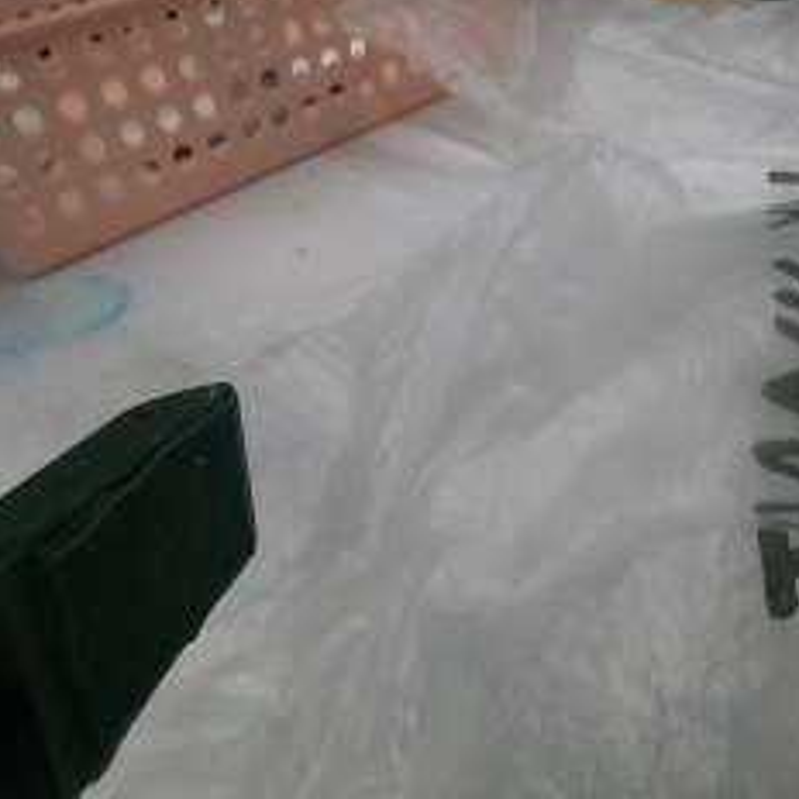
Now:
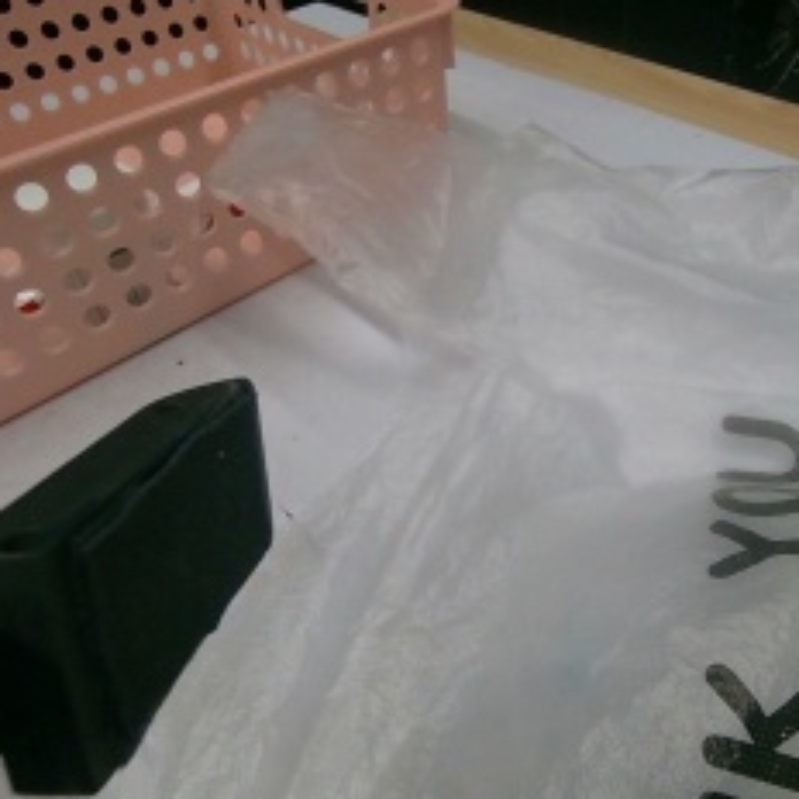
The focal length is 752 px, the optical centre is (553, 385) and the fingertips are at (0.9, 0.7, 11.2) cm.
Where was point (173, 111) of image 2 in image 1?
out of view
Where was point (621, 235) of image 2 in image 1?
[676, 51]
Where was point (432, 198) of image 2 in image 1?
[523, 18]
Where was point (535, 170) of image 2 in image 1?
[603, 3]
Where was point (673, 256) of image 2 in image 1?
[719, 64]
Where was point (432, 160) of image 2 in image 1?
out of view
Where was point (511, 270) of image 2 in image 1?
[587, 79]
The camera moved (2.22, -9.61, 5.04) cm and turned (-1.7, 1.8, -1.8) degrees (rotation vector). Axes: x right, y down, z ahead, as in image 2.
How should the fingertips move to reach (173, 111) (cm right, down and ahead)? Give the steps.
Same point in image 1: out of view, so can't triangulate
Estimated depth ≈ 23.4 cm
Right of the camera = (x - centre x) × depth / focal length = (173 - 553) × 23.4 / 752 = -11.8 cm
Down from the camera = (y - centre y) × depth / focal length = (111 - 385) × 23.4 / 752 = -8.5 cm
Offset = (right, down, depth) - fingertips = (-11.8, -8.5, 23.4) - (0.9, 0.7, 11.2) = (-12.7, -9.2, 12.2) cm
Between the fingers? no
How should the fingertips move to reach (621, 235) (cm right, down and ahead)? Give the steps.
Same point in image 1: (676, 51)
Lens distortion: small
Without the rotation = (676, 51) rotated by (1.7, -1.8, 1.8) degrees = (664, 29)
Parallax in y = 29 - 235 = -206 px
Pixels from centre = 29 - 385 = -356 px
Depth = (focal length × move down - pixels from centre × move ahead) / parallax = (752 × (-9.61) - (-356) × 5.04) / (-206) = (-7226.72 - (-1794.24)) / (-206) = -5432.48 / (-206) = 26.4 cm
Right of the camera = (x - centre x) × depth / focal length = (621 - 553) × 26.4 / 752 = 2.4 cm
Down from the camera = (y - centre y) × depth / focal length = (235 - 385) × 26.4 / 752 = -5.3 cm
Offset = (right, down, depth) - fingertips = (2.4, -5.3, 26.4) - (0.9, 0.7, 11.2) = (1.5, -6.0, 15.2) cm
Between the fingers? no
